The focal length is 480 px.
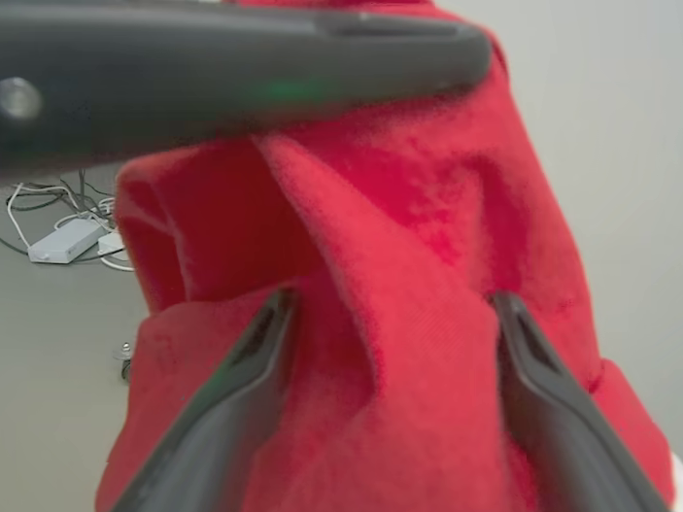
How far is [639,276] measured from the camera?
47.6 centimetres

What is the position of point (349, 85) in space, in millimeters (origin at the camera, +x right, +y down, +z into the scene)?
(1, -24, 67)

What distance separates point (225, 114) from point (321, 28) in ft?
0.06

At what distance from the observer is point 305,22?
0.212 feet

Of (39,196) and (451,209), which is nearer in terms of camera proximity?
(451,209)

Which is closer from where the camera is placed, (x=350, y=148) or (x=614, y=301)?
(x=350, y=148)

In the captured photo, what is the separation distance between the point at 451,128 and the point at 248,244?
49mm

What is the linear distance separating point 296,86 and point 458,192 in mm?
32

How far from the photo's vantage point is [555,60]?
46.3 centimetres

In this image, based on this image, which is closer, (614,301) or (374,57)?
(374,57)

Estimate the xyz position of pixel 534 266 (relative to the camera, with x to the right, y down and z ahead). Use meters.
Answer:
(0.039, 0.002, 0.092)

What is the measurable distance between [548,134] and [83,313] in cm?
90.3

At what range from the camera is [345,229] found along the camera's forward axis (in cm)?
7.2

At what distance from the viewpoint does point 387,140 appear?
74 millimetres

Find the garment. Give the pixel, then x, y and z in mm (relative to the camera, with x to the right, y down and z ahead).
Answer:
(402, 226), at (10, -5, 79)

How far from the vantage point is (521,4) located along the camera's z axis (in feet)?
1.53

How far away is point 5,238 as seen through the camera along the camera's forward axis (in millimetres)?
1219

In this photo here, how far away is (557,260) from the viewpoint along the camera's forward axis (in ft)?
0.30
